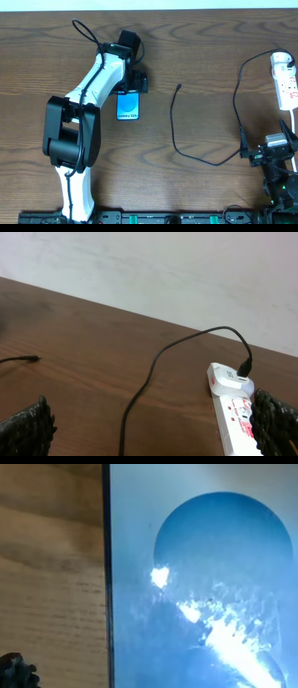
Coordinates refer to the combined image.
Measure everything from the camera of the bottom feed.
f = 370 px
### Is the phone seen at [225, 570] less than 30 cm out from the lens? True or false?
true

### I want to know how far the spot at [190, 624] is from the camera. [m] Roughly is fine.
0.13 m

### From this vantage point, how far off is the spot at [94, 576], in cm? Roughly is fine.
13 cm

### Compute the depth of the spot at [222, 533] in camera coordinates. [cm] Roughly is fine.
11 cm

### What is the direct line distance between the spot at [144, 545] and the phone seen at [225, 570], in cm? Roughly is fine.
3 cm

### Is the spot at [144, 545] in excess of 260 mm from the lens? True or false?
false

